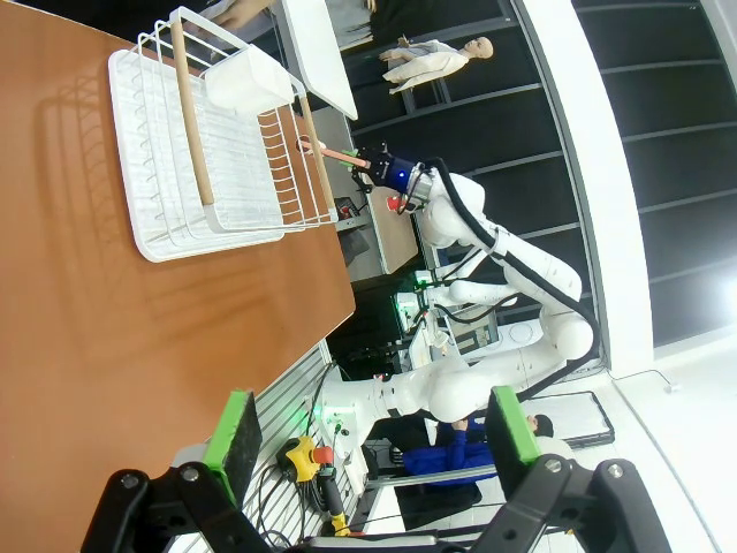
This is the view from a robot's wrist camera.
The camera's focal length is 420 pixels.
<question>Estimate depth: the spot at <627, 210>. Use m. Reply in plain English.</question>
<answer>About 3.24 m.</answer>
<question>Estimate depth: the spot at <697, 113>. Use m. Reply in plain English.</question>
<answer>It's about 2.87 m away.</answer>
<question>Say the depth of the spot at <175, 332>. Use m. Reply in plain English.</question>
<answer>Looks like 0.48 m.</answer>
